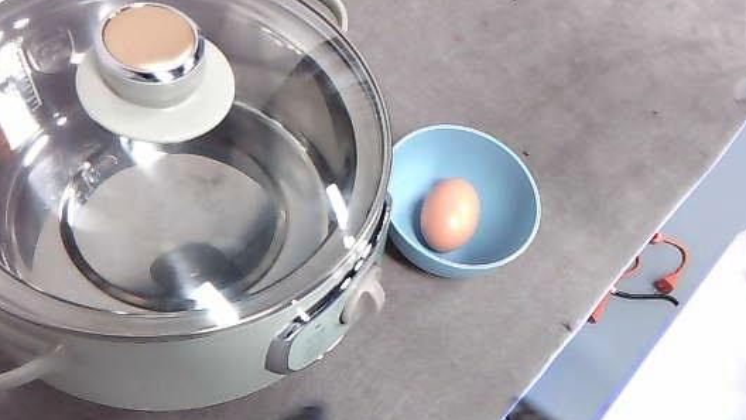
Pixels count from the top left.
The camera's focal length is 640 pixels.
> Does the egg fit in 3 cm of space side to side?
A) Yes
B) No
B
